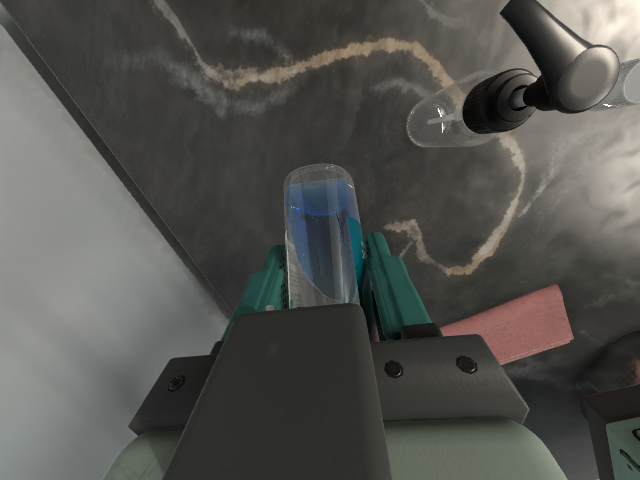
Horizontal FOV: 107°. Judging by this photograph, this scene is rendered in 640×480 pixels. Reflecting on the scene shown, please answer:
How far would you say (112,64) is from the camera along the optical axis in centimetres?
21.3

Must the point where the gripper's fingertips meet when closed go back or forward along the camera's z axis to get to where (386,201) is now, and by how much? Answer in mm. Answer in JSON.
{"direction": "forward", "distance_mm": 84}

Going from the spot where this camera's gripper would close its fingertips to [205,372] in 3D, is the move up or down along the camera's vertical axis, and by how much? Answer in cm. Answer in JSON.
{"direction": "down", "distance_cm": 2.8}

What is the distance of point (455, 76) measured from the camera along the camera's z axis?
0.658 ft

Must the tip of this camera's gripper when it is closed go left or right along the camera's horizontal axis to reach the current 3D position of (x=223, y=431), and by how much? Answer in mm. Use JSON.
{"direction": "left", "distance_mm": 20}

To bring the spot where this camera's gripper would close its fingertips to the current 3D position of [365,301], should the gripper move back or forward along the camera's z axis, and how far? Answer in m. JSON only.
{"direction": "back", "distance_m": 0.042}

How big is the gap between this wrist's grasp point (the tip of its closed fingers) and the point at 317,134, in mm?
128

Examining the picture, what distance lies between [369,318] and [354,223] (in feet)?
0.161

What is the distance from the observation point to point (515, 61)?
0.638ft

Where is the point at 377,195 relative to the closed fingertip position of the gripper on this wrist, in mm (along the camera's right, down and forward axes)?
(53, -56, 82)

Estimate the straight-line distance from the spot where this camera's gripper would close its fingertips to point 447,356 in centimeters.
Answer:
10.2

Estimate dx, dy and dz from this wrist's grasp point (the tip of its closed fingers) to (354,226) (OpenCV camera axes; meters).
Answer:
(0.013, -0.018, -0.030)

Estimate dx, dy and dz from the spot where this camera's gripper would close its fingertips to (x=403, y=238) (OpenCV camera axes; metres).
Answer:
(0.084, -0.013, 0.097)

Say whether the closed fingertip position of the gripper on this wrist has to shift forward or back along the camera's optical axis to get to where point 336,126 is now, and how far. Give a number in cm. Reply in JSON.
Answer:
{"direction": "forward", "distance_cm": 6.2}

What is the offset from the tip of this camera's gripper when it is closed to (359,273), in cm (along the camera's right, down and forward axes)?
(1.4, 0.6, -3.9)

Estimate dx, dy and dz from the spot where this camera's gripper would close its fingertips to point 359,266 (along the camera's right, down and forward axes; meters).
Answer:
(0.015, 0.002, -0.037)

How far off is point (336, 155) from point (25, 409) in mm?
289

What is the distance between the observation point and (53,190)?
0.711 ft

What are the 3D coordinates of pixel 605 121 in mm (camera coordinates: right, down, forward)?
(246, -102, 205)
